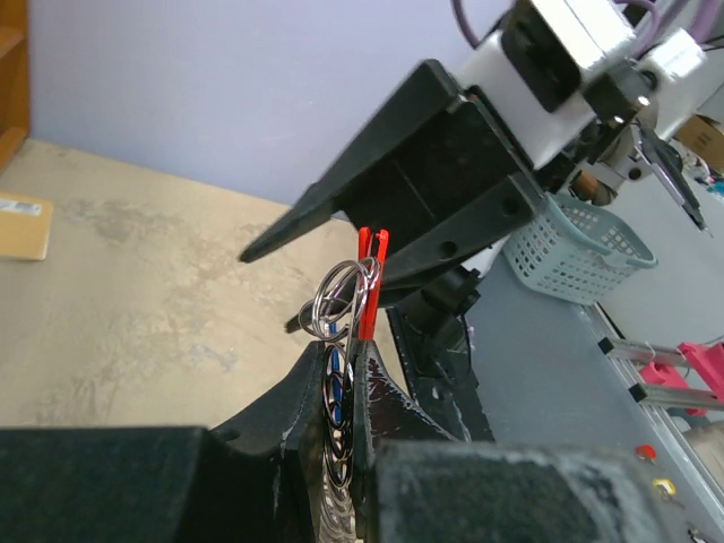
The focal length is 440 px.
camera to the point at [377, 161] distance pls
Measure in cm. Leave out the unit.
20.1
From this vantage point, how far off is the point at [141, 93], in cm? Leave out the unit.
65.9
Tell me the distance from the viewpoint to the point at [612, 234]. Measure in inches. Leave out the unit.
40.7
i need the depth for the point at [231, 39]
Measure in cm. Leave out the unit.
63.3
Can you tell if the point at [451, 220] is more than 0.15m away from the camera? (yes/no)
Yes.
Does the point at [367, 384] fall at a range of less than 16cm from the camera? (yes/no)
Yes.
